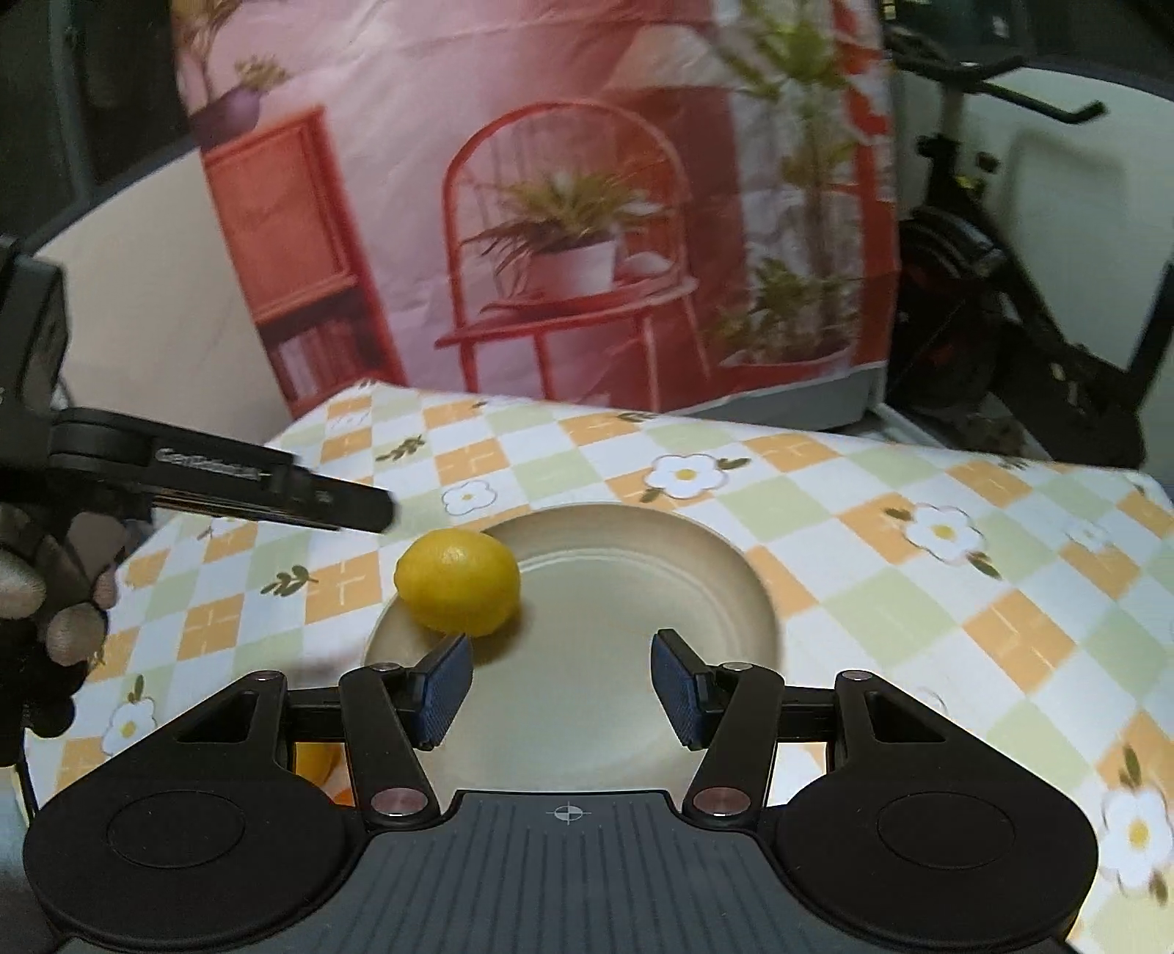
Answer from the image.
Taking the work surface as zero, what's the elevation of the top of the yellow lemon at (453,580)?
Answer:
5.5 cm
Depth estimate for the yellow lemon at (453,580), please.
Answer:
25.5 cm
